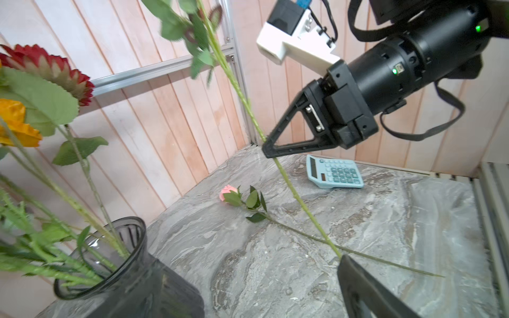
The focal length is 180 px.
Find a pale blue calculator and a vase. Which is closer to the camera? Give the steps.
Pale blue calculator: pixel (331, 173), depth ≈ 50.6 cm
Vase: pixel (142, 289), depth ≈ 7.6 cm
Comparison: 7.6 < 50.6
Closer to the camera: vase
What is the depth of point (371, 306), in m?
0.069
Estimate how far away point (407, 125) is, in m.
0.491
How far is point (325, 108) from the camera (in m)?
0.170
